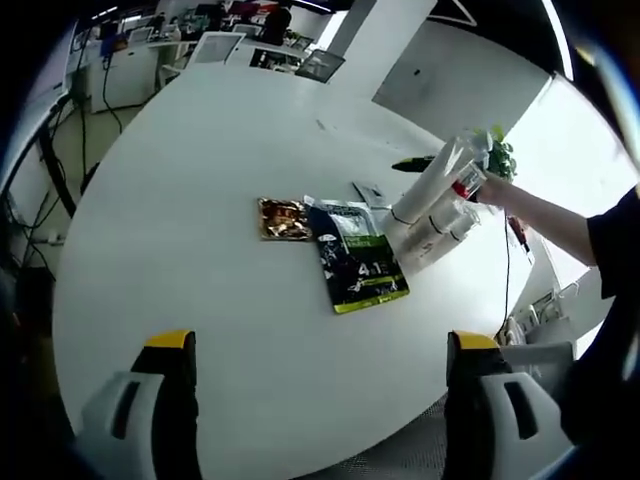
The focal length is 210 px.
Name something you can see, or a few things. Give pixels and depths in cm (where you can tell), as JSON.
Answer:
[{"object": "round white table", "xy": [201, 150], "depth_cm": 26.5}, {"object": "clear plastic bag", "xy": [437, 205]}, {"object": "dark green pouch", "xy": [357, 265], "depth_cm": 25.3}, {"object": "gold packet", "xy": [282, 218], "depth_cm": 25.2}]

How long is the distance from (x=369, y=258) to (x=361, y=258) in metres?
0.012

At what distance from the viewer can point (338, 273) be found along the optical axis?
23.6 centimetres

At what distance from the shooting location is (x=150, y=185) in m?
0.197

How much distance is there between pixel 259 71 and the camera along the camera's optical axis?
0.637 m

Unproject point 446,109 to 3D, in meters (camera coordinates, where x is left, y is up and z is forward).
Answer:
(-1.662, 1.765, 2.092)

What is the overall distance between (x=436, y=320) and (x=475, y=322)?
128mm

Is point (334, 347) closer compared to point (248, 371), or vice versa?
point (248, 371)

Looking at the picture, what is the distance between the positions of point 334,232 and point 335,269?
5.3cm

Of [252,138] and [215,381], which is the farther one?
[252,138]

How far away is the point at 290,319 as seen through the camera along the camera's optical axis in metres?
0.189

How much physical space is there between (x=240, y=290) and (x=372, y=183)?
31.0 cm

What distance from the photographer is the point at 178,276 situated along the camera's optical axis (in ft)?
0.538

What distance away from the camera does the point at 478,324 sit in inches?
11.61

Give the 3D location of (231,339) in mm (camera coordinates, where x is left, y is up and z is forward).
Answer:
(80, -86, 156)

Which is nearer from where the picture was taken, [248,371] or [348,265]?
[248,371]

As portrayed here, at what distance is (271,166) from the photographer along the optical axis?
303 millimetres

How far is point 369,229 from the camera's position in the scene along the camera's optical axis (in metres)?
0.299
